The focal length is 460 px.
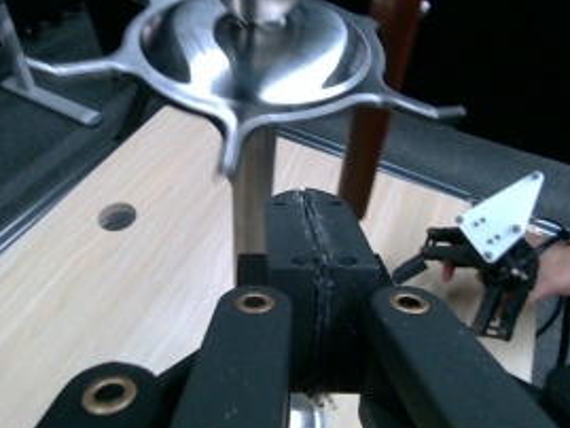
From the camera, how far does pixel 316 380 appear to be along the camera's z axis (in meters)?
0.085

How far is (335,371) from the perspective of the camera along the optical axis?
8.5cm

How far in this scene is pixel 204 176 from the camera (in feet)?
2.162

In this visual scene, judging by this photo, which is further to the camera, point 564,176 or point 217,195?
point 564,176

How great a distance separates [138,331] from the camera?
0.497 metres

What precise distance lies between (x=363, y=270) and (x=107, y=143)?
178.7cm

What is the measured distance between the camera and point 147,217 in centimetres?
60.4

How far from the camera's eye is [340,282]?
0.081m

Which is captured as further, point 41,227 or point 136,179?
point 136,179

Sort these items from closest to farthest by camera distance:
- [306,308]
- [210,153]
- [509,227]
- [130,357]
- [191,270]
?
[306,308] < [509,227] < [130,357] < [191,270] < [210,153]

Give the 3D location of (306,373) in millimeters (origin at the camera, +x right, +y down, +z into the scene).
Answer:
(4, 29, 85)

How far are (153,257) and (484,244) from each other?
0.370 m

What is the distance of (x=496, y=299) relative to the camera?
1.467 feet

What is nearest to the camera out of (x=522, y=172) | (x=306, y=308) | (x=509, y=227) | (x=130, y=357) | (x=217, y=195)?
(x=306, y=308)

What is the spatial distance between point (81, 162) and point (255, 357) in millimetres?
1746

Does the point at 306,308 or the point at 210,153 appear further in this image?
the point at 210,153

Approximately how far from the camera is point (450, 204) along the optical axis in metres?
0.654

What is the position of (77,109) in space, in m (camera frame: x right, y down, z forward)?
(-0.824, -0.416, 1.770)

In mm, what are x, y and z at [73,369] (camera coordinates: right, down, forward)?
(-217, 160, 464)

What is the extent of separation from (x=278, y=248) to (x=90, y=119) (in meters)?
1.847

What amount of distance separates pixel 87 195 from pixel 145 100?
3.784 feet

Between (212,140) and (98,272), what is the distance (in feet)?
0.900

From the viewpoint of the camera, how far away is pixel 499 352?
20.35 inches
